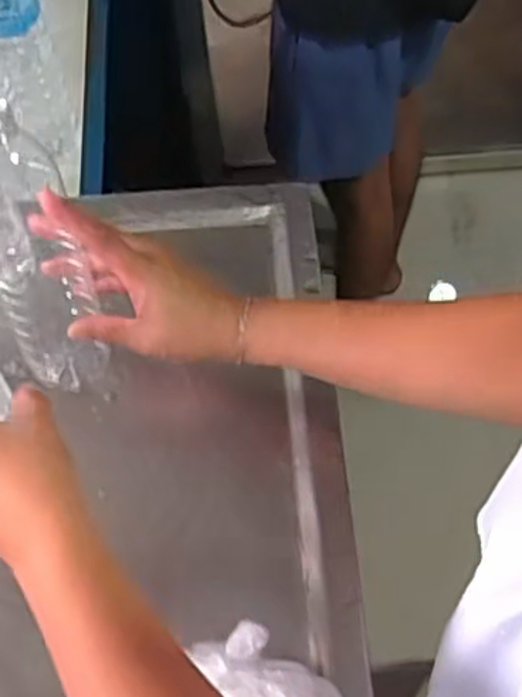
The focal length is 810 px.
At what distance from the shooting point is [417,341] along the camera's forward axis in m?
0.52

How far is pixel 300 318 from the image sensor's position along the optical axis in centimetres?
54.3

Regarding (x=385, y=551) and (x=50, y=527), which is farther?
(x=385, y=551)

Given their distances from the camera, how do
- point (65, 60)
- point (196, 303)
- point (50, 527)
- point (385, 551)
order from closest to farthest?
point (50, 527), point (196, 303), point (65, 60), point (385, 551)

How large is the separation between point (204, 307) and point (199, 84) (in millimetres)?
1304

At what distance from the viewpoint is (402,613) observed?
5.396ft

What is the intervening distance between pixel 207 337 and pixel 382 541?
124.4 cm

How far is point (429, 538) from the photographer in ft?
5.51

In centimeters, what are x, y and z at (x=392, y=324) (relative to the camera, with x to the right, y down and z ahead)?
(8.6, -1.3, 52.6)

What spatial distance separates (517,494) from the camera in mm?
373

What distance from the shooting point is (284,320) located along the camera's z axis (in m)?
0.54

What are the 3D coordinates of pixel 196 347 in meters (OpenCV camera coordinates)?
(-0.042, 0.002, 0.549)

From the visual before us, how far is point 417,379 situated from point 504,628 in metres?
0.20

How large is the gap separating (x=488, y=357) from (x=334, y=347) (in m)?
0.10

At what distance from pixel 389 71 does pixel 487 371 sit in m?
0.70

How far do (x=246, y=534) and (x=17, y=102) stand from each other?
416mm

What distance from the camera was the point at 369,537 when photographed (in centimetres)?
167.9

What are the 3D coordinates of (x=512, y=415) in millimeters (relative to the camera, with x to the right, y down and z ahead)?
(161, 44, 502)

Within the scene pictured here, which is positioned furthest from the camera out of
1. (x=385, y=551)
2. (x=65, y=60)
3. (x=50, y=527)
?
(x=385, y=551)

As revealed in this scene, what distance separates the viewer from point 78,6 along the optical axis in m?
0.93

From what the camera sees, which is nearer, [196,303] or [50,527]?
[50,527]

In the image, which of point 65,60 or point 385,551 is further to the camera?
point 385,551

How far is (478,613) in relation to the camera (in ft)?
1.22
